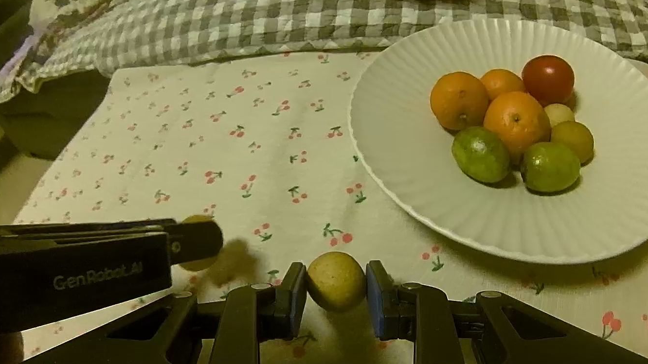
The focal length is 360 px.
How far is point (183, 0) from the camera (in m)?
0.391
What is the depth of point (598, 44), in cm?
20.7
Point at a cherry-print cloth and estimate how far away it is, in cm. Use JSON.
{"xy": [240, 159], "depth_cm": 26.4}
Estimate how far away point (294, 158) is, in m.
0.251
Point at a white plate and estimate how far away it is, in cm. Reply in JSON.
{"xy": [605, 232], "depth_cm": 13.4}
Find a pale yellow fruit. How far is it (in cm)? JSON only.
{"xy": [336, 281], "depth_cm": 12.8}
